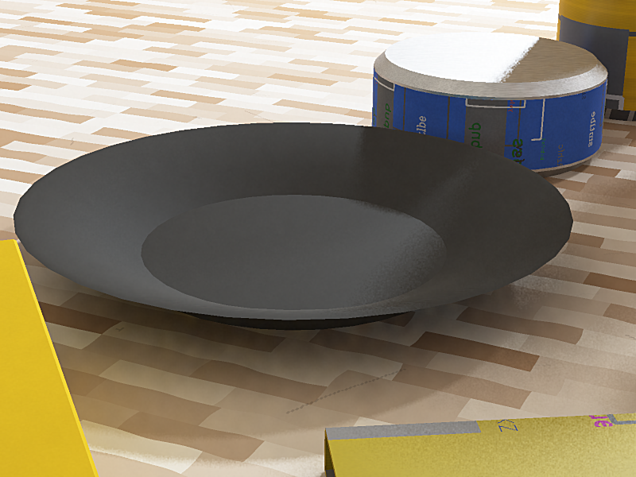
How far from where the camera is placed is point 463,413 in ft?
0.952

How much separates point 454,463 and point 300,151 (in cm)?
19.5

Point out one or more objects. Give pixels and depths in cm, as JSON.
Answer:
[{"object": "plate", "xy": [292, 222], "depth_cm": 39.0}]

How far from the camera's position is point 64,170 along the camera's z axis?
0.391 meters

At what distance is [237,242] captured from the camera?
37.4cm

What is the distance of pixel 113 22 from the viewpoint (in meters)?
0.670

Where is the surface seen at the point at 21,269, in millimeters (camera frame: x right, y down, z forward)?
(-67, 7, 285)

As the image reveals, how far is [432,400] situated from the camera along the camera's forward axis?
0.296m

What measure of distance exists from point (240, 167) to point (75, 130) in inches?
3.93

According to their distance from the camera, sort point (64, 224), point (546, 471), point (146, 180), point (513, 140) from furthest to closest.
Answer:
point (513, 140)
point (146, 180)
point (64, 224)
point (546, 471)

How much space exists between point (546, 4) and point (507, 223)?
1.275 ft

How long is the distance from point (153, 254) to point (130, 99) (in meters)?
0.180

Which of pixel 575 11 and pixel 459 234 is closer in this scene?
pixel 459 234

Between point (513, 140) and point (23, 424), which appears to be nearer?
point (23, 424)

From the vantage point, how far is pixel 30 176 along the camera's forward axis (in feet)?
1.442

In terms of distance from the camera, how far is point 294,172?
0.420 metres

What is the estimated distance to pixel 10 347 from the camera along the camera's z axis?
0.818ft

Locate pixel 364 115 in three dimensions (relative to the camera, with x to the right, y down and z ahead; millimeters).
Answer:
(19, -50, 513)
